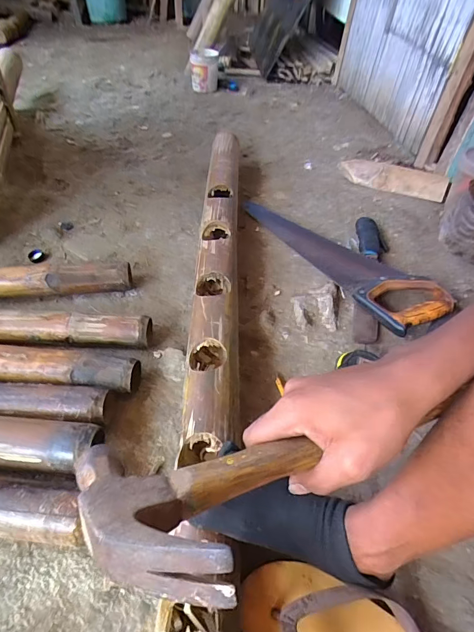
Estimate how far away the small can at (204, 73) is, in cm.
154.3
